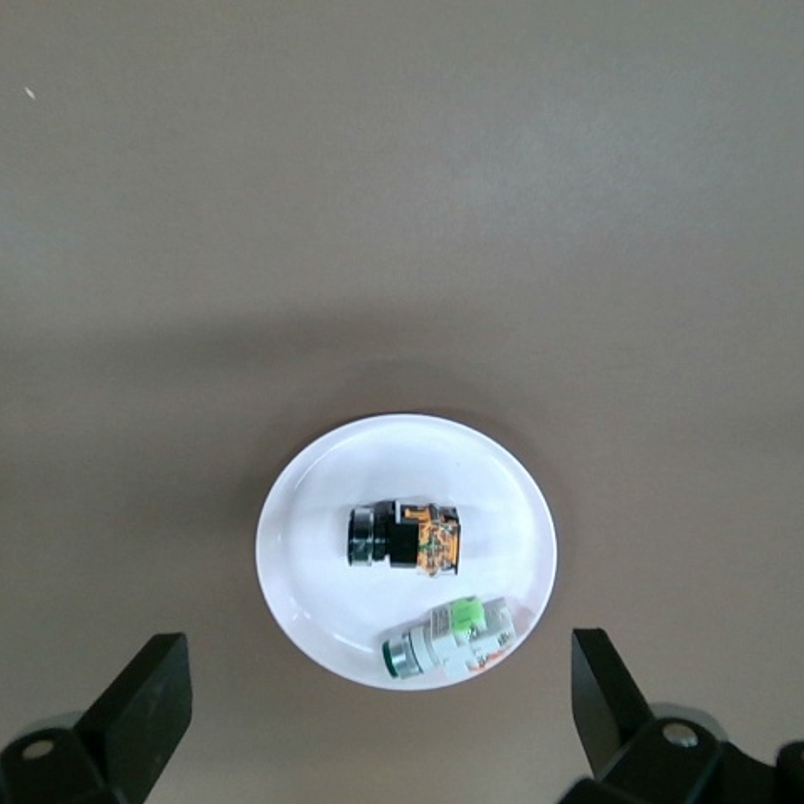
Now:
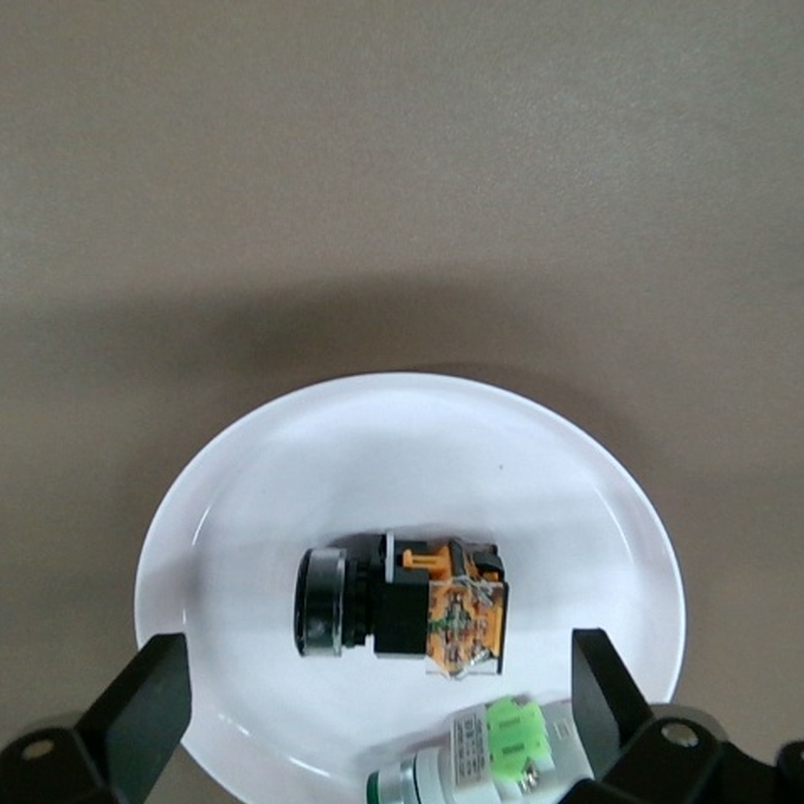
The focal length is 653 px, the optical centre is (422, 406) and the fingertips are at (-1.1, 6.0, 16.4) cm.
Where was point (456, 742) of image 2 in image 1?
[433, 621]
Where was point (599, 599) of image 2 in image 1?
[513, 540]
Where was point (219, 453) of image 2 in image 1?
[306, 455]
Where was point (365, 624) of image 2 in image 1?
[385, 547]
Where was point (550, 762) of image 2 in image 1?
[484, 625]
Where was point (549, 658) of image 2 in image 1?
[486, 573]
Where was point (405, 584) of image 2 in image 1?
[406, 524]
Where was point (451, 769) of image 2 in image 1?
[430, 632]
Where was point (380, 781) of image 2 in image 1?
[390, 644]
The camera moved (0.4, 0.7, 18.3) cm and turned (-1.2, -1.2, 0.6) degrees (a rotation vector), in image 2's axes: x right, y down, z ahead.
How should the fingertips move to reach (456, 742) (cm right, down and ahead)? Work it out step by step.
Match in image 1: (433, 621)
Lens distortion: small
With the camera's turn undone = (433, 621) rotated by (1.2, 1.2, -0.6) degrees = (449, 606)
Parallax in y = 606 - 742 = -136 px
Pixels from centre = 606 - 406 = 200 px
Depth = (focal length × move down - pixels from centre × move ahead) / parallax = (653 × 0.7 - 200 × 18.3) / (-136) = (457.1 - 3660) / (-136) = -3202.9 / (-136) = 23.6 cm
Right of the camera = (x - centre x) × depth / focal length = (456 - 422) × 23.6 / 653 = 1.2 cm
Down from the camera = (y - centre y) × depth / focal length = (742 - 406) × 23.6 / 653 = 12.1 cm
From the fingertips = (right, down, depth) - fingertips = (1.2, 12.1, 23.6) - (-1.1, 6.0, 16.4) = (2.3, 6.1, 7.2) cm
If I closed now, would that point be between the fingertips? no
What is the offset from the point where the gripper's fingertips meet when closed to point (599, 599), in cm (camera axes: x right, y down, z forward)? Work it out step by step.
Match in image 1: (513, 540)
Lens distortion: small
With the camera's turn undone = (513, 540) rotated by (1.2, 1.2, -0.6) degrees = (528, 525)
Parallax in y = 525 - 599 = -74 px
Pixels from centre = 525 - 406 = 119 px
Depth = (focal length × move down - pixels from centre × move ahead) / parallax = (653 × 0.7 - 119 × 18.3) / (-74) = (457.1 - 2177.7) / (-74) = -1720.6 / (-74) = 23.3 cm
Right of the camera = (x - centre x) × depth / focal length = (599 - 422) × 23.3 / 653 = 6.3 cm
Down from the camera = (y - centre y) × depth / focal length = (599 - 406) × 23.3 / 653 = 6.9 cm
From the fingertips = (right, down, depth) - fingertips = (6.3, 6.9, 23.3) - (-1.1, 6.0, 16.4) = (7.4, 0.9, 6.9) cm
If I closed now, would that point be between the fingertips? no
